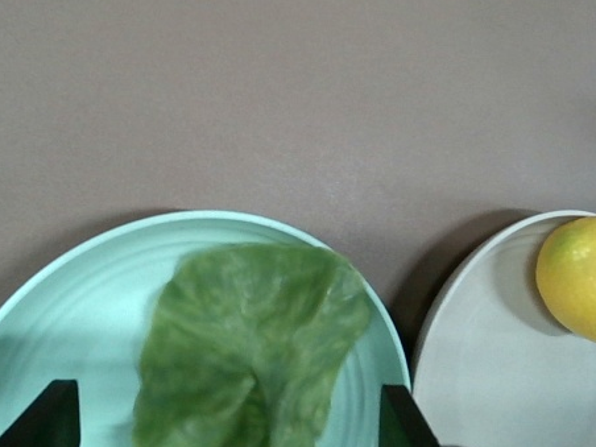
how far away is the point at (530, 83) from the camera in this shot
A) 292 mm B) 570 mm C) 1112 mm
A
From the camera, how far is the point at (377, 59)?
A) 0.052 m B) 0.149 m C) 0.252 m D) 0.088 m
C
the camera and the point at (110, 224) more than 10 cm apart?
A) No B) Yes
B
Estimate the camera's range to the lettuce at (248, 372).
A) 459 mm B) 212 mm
B
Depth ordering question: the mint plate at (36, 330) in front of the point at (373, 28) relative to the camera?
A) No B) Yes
B
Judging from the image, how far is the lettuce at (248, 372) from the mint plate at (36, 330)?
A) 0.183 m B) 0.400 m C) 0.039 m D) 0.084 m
D
